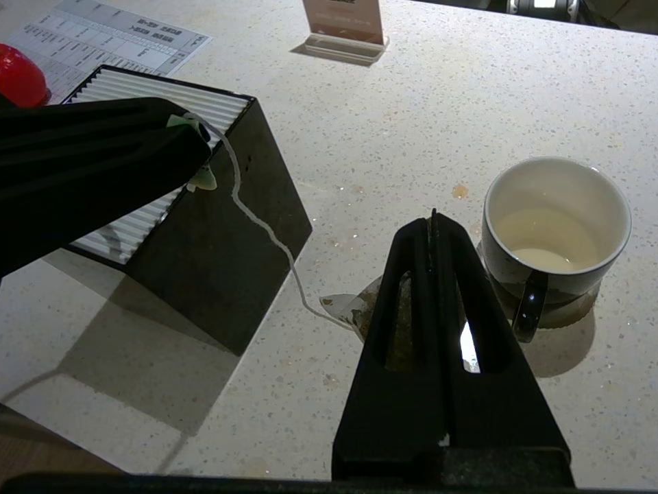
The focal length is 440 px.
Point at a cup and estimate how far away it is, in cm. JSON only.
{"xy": [558, 221], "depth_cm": 32.9}
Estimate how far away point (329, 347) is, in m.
0.343
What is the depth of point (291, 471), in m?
0.299
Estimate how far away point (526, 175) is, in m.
0.306
